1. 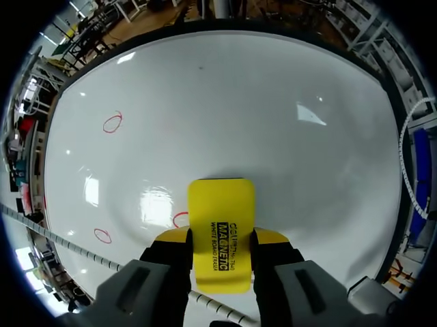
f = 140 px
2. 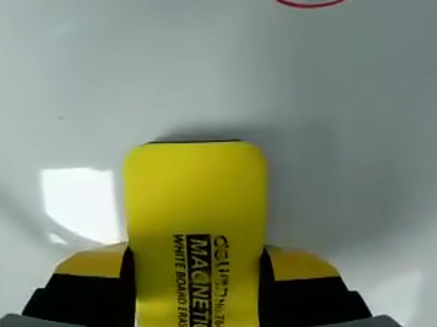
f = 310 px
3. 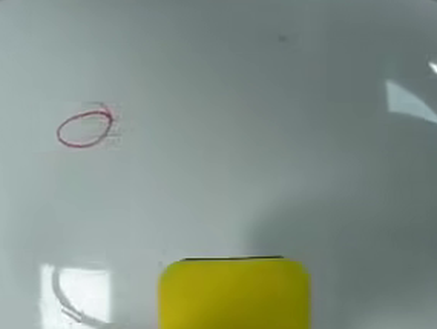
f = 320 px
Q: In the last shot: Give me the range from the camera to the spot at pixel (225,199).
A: Depth: 18 centimeters.
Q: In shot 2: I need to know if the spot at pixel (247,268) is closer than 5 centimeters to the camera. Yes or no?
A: no
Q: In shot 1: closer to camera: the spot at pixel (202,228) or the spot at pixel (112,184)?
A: That would be the spot at pixel (202,228).
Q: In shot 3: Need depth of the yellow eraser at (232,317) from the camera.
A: About 8 centimeters.
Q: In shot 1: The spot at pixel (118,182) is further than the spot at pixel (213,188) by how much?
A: It's 4 centimeters farther away.
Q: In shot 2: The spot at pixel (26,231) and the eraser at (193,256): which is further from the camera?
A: The farther one is the spot at pixel (26,231).
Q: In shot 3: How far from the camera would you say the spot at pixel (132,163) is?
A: I'd say 19 centimeters.
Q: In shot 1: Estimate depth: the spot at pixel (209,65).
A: Estimated at 14 centimeters.
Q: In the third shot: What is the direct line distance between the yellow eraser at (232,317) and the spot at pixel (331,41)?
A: Approximately 19 centimeters.
